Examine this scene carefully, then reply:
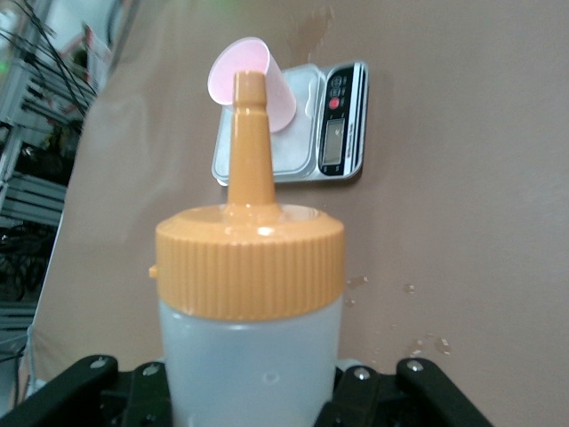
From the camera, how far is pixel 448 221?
13.09 inches

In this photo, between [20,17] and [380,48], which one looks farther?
[20,17]

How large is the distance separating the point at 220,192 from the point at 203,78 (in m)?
0.223

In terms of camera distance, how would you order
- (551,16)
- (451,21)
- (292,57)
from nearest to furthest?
(551,16) → (451,21) → (292,57)

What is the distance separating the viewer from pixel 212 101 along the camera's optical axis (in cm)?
55.1

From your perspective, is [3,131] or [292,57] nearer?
[292,57]

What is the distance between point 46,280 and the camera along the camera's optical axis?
0.656 meters

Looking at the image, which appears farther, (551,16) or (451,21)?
(451,21)

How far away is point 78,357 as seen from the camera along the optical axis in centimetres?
55.1

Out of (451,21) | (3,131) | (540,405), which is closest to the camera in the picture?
(540,405)

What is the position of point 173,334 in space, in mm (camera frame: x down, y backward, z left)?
(29, -83, 27)

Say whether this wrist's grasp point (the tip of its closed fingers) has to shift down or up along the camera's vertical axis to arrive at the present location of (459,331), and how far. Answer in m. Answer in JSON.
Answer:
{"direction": "down", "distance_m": 0.044}

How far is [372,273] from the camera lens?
356mm

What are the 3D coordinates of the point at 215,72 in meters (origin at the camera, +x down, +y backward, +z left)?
(-0.156, -0.374, 0.078)

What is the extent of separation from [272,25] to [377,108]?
24.8 cm

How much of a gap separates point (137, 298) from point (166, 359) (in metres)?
0.478

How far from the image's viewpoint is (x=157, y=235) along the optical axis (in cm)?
8.6

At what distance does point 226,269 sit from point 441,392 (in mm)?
69

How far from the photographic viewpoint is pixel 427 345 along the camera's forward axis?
313mm

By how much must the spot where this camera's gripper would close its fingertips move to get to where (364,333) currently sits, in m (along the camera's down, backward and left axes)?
(0.059, -0.180, -0.088)

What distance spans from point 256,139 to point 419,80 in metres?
0.358

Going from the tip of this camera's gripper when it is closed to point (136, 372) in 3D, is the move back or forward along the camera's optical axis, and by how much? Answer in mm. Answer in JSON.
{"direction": "back", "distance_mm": 54}

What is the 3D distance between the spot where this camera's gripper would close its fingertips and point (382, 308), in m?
0.209

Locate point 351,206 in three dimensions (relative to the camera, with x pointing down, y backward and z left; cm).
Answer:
(-0.9, -38.7, -7.3)

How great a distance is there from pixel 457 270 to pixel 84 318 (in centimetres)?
57.1

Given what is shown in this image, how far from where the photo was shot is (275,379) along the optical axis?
8.2cm

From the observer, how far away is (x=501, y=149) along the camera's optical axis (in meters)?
0.326
